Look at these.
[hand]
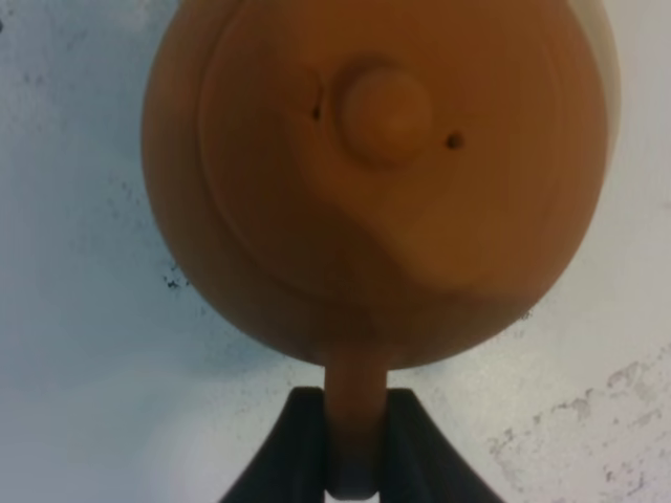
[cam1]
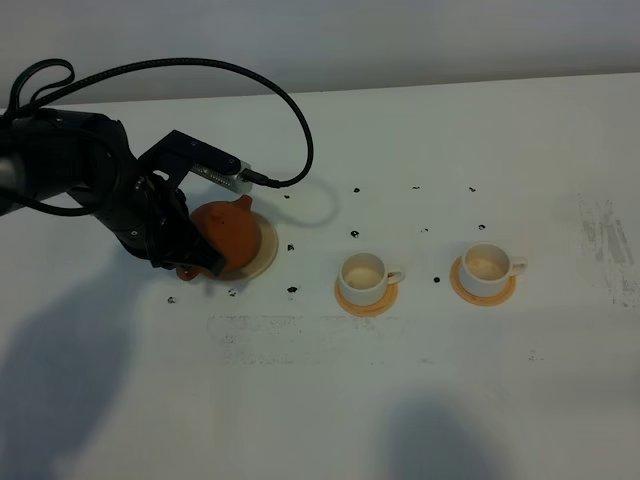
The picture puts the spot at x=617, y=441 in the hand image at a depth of 0.164 metres.
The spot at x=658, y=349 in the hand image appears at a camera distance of 0.162 metres.
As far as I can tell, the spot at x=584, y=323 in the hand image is 0.162 metres from the camera.
